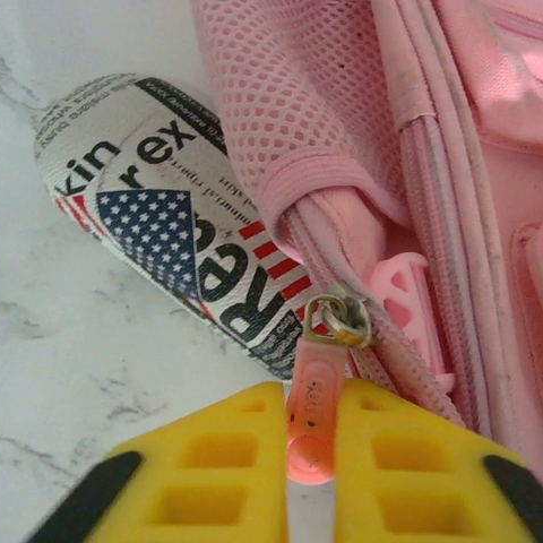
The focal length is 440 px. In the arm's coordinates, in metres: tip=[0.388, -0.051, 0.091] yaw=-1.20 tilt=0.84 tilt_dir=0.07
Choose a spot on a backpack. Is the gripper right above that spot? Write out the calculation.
Backpack: pixel (471, 147)
Going straight down, the gripper lands at: (311, 407)
Offset right in the image ≈ 0.037 m
Offset up in the image ≈ 0.062 m
Image right, in the arm's axes = (cos(yaw), sin(yaw)) = (cos(-1.20), sin(-1.20)) = (0.362, -0.932)
Image up, in the arm's axes = (-sin(yaw), cos(yaw)) = (0.932, 0.362)
Move = offset right · image right + offset up · image up = 0.037 · (0.362, -0.932) + 0.062 · (0.932, 0.362) = (0.071, -0.012) m
Goal = tip + move = (0.388, -0.051) + (0.071, -0.012) = (0.459, -0.063) m
Distance to move = √(0.071² + (-0.012)²) = 0.072 m
Lined up (within 0.02 m)? 0.072 ≥ 0.02, so no
